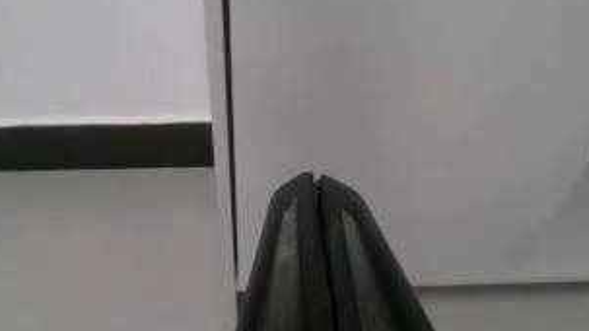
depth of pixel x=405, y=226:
19.5 in
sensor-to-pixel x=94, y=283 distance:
27.0 in
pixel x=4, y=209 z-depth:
29.2 in
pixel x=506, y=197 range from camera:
18.8 in
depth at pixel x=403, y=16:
14.0 in
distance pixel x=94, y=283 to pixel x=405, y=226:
14.7 in
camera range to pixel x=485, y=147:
17.2 in
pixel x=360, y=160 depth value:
17.2 in
